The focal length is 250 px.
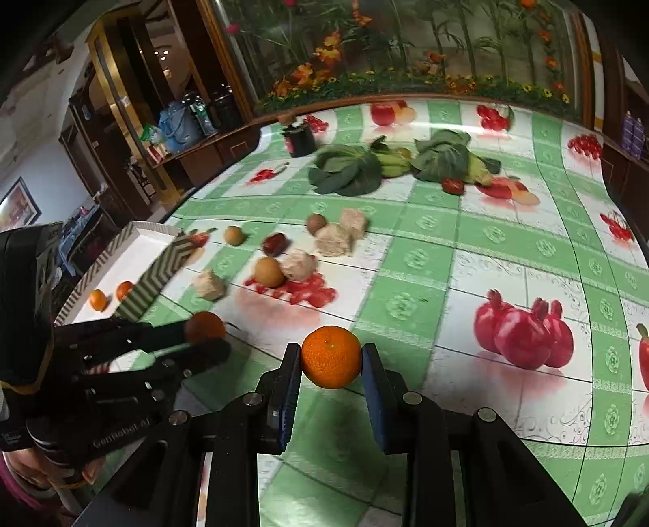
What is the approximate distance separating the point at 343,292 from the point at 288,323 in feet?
0.162

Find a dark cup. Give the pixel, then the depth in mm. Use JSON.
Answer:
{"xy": [299, 140], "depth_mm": 408}

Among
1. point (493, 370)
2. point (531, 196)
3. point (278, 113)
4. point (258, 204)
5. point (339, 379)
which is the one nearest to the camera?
point (339, 379)

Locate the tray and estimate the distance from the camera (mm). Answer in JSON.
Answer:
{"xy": [134, 256], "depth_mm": 348}

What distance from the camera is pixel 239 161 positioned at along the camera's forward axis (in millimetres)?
535

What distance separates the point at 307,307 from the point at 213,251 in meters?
0.168

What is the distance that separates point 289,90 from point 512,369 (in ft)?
4.753

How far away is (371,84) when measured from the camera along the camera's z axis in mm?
879

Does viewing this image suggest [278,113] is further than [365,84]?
Yes

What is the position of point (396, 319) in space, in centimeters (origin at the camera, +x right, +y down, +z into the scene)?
(5.0, 2.1, 17.1)

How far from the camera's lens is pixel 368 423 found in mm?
131

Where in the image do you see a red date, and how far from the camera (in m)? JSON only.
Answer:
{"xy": [274, 243], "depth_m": 0.237}

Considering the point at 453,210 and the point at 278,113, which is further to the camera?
the point at 278,113

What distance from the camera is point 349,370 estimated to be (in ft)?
0.353

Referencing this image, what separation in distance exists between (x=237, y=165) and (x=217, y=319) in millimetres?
491

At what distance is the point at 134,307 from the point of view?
238mm

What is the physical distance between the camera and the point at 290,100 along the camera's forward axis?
1.044m

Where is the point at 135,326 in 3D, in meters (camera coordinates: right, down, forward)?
(-0.137, 0.027, 0.141)

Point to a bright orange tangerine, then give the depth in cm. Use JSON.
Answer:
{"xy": [332, 357], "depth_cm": 10.8}

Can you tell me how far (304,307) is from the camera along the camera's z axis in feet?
0.649

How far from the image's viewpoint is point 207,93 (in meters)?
1.066
